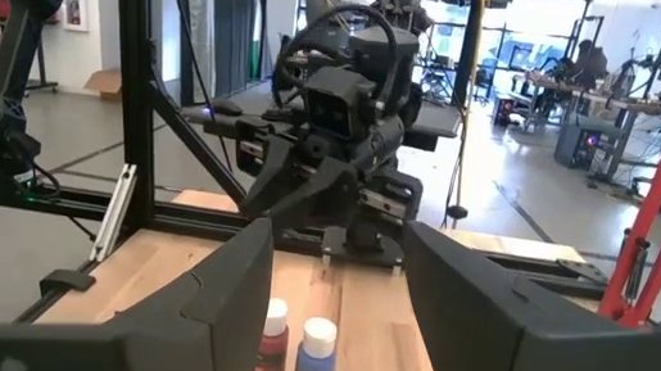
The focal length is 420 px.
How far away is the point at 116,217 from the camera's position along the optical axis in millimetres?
591

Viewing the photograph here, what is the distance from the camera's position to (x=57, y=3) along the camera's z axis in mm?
635

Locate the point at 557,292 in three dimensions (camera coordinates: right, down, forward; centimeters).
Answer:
(34.1, 16.0, 64.6)

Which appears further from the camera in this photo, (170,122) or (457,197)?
(457,197)

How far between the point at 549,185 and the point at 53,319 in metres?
4.450

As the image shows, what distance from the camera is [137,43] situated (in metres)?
0.562

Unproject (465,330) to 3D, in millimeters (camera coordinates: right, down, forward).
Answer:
(24, 26, 77)

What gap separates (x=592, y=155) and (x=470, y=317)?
211.39 inches

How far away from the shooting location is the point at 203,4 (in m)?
4.965

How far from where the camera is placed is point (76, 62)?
506.6cm

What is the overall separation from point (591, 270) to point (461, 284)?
741mm

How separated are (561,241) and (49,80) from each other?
5.950 metres

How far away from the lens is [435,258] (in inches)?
3.44

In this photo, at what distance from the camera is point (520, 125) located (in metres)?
5.548

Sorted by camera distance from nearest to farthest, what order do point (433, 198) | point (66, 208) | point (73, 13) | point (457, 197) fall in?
point (66, 208)
point (457, 197)
point (433, 198)
point (73, 13)

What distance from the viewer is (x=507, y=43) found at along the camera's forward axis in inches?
201.43

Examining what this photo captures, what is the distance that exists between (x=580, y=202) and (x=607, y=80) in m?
1.702

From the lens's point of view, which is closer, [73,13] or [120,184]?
[120,184]

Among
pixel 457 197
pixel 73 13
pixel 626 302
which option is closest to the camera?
pixel 626 302

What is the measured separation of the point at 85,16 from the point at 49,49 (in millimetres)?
679

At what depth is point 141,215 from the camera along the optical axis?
64.9 cm

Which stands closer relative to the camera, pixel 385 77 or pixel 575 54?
pixel 385 77

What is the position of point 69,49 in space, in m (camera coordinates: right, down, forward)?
(-3.306, -1.728, 5.023)
